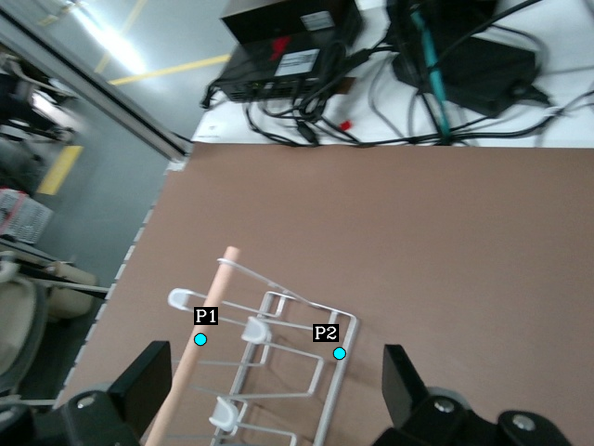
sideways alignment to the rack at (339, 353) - Right: 0.06 m.
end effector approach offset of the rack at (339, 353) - 0.24 m.
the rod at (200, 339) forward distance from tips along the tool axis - 0.14 m.
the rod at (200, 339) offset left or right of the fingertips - Left: 0.07 m.
